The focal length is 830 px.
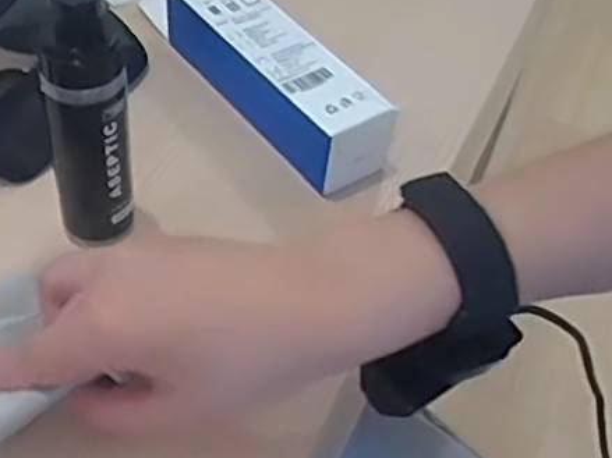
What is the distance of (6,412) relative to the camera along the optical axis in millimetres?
305

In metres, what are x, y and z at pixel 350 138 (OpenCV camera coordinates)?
(0.022, -0.046, 0.424)

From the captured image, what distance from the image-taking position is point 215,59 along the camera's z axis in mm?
484

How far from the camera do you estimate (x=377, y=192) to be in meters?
0.469

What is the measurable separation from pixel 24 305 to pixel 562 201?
0.752ft

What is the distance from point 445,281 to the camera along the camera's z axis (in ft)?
1.047

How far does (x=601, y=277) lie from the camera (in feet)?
1.153

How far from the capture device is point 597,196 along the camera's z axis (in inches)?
13.45

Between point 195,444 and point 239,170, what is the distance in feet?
0.559

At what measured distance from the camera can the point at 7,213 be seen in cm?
41.4

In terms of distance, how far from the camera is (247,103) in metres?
0.477

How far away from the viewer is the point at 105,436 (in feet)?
1.087

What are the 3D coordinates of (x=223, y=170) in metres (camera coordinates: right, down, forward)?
(-0.047, -0.033, 0.460)

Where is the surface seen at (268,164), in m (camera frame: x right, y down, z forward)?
(-0.022, -0.036, 0.465)

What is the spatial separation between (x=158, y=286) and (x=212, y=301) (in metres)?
0.021
